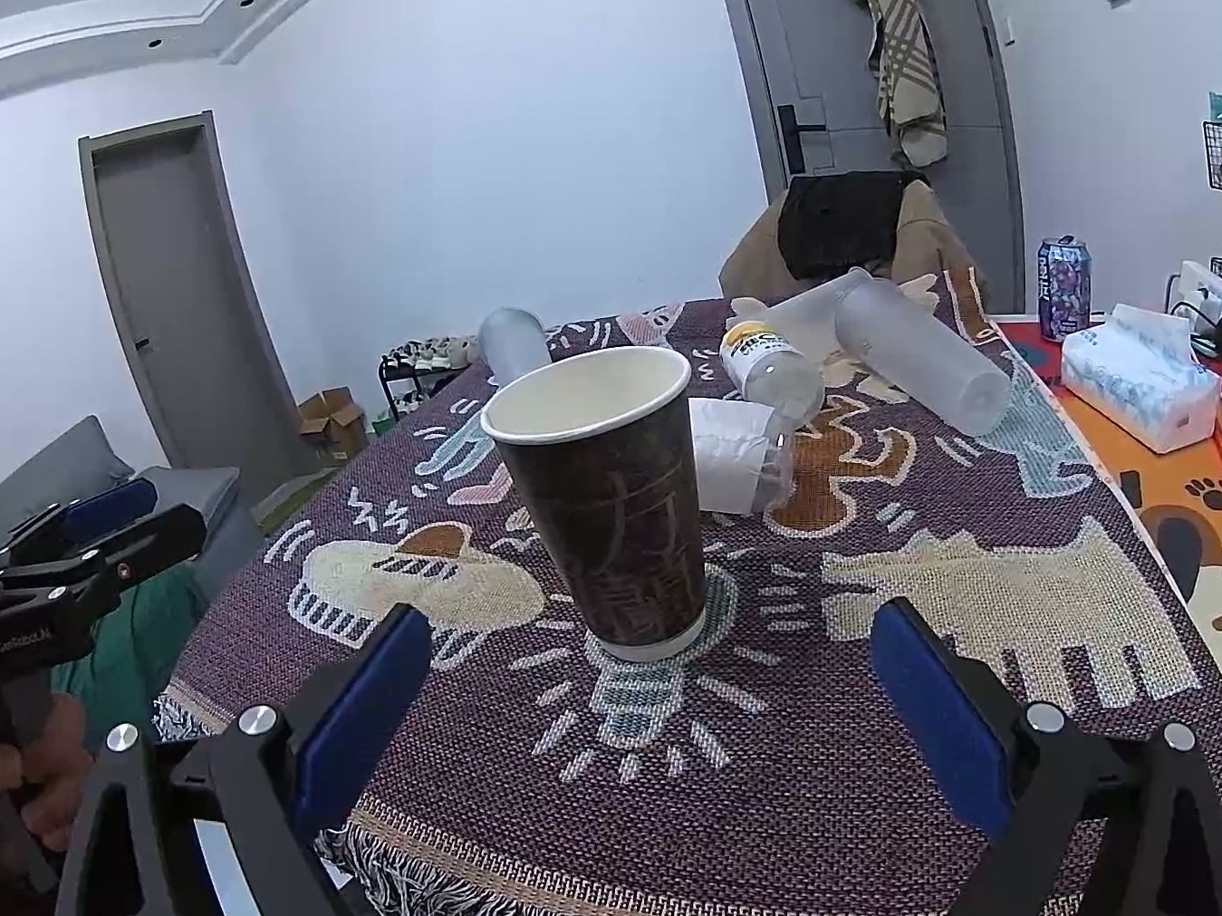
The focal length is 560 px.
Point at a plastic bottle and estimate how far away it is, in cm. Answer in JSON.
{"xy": [766, 368], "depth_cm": 42.2}
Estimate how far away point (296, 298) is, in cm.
236.3
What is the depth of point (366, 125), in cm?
185.5
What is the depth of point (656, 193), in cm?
179.8
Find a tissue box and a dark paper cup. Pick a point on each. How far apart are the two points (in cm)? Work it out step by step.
Tissue box: at (1119, 360), depth ≈ 32.5 cm
Dark paper cup: at (591, 433), depth ≈ 19.0 cm
Offset across the image ≈ 40.3 cm
Depth offset = 32.5 - 19.0 = 13.5 cm
Total distance = √(offset across the image² + depth offset²) = √(40.3² + 13.5²) = 42.5 cm
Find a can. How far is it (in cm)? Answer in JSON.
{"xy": [1063, 262], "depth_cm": 44.1}
